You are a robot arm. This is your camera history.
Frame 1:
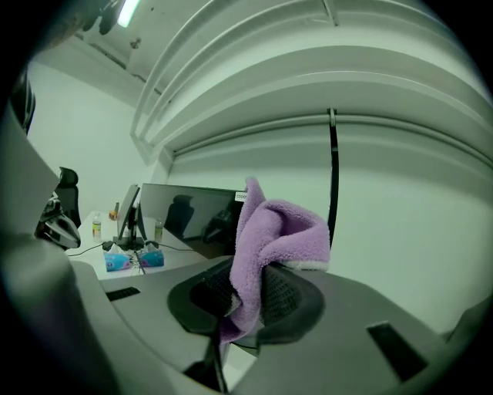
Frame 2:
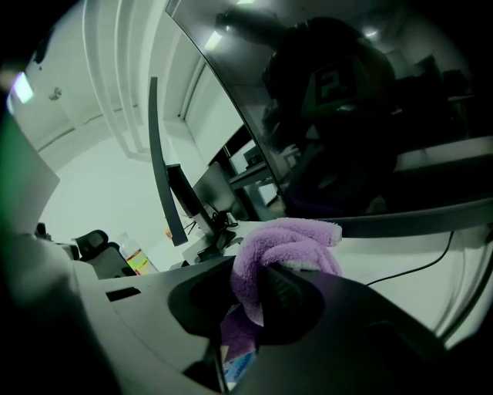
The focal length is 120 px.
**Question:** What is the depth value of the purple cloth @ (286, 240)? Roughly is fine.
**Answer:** about 0.09 m

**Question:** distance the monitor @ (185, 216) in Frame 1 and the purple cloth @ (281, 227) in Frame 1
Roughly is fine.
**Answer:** about 0.20 m

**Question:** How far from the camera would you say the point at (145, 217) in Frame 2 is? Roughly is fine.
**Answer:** about 1.27 m

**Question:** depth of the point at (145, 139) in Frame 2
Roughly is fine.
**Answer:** about 1.30 m

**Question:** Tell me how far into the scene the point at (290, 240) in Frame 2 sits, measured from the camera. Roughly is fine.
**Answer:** about 0.09 m

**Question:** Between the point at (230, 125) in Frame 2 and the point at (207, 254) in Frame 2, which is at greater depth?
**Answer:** the point at (230, 125) in Frame 2

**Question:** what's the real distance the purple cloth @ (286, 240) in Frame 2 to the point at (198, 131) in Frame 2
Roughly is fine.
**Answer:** about 1.14 m

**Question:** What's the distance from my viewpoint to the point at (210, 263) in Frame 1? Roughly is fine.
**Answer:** about 0.09 m

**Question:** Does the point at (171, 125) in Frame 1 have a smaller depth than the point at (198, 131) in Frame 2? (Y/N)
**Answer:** N

